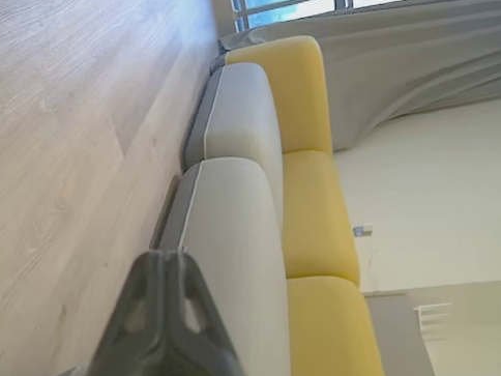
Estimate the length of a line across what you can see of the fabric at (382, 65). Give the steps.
Actual size ≈ 80.8 cm
Edges: (372, 7), (392, 117)
Size in pixels = √((392 − 372)² + (117 − 7)²) = 112 px
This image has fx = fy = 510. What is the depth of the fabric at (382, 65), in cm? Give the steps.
Distance = focal length × actual size ÷ size in pixels = 510 × 80.8 ÷ 112 = 367.9 cm
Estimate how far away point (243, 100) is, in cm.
237.9
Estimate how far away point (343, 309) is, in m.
1.959
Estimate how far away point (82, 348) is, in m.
1.070
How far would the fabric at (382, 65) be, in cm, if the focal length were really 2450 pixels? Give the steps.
Distance = focal length × actual size ÷ size in pixels = 2450 × 80.8 ÷ 112 = 1767.5 cm
